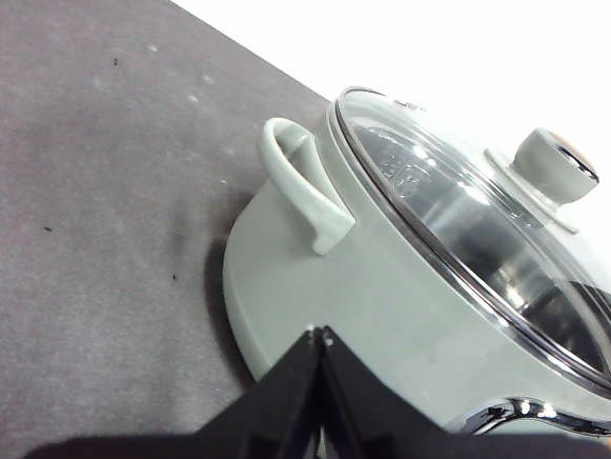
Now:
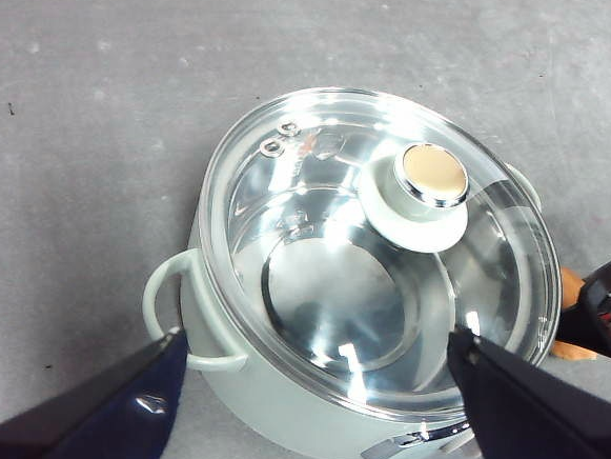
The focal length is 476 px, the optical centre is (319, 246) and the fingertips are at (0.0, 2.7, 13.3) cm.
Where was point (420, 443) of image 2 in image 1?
[535, 420]
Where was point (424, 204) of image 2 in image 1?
[570, 163]
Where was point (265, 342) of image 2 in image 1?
[392, 201]
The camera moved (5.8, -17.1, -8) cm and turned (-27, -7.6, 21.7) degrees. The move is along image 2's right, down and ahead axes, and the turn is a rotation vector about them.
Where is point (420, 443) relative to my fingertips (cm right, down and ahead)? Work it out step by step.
Match in image 1: (535, 420)
Lens distortion: small
Corrected for the turn = (535, 420) rotated by (27, 7.6, -21.7) degrees = (621, 88)
Disparity in y = 88 - 443 = -355 px
Pixels from centre = 88 - 246 = -158 px
Depth = (focal length · move down - pixels from centre · move ahead) / disparity = (476 · (-17.1) - (-158) · (-8)) / (-355) = (-8139.6 - 1264) / (-355) = -9403.6 / (-355) = 26.5 cm
Right of the camera = (x - centre x) · depth / focal length = (420 - 319) · 26.5 / 476 = 5.6 cm
Down from the camera = (y - centre y) · depth / focal length = (443 - 246) · 26.5 / 476 = 11.0 cm
From the fingertips = (right, down, depth) - fingertips = (5.6, 11.0, 26.5) - (0.0, 2.7, 13.3) = (5.6, 8.3, 13.2) cm
Between the fingers? no
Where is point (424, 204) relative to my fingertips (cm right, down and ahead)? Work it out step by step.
Match in image 1: (570, 163)
Lens distortion: small
Corrected for the turn = (570, 163) rotated by (27, 7.6, -21.7) degrees = (630, -285)
Disparity in y = -285 - 204 = -489 px
Pixels from centre = -285 - 246 = -531 px
Depth = (focal length · move down - pixels from centre · move ahead) / disparity = (476 · (-17.1) - (-531) · (-8)) / (-489) = (-8139.6 - 4248) / (-489) = -12387.6 / (-489) = 25.3 cm
Right of the camera = (x - centre x) · depth / focal length = (424 - 319) · 25.3 / 476 = 5.6 cm
Down from the camera = (y - centre y) · depth / focal length = (204 - 246) · 25.3 / 476 = -2.2 cm
From the fingertips = (right, down, depth) - fingertips = (5.6, -2.2, 25.3) - (0.0, 2.7, 13.3) = (5.6, -4.9, 12.0) cm
Between the fingers? no
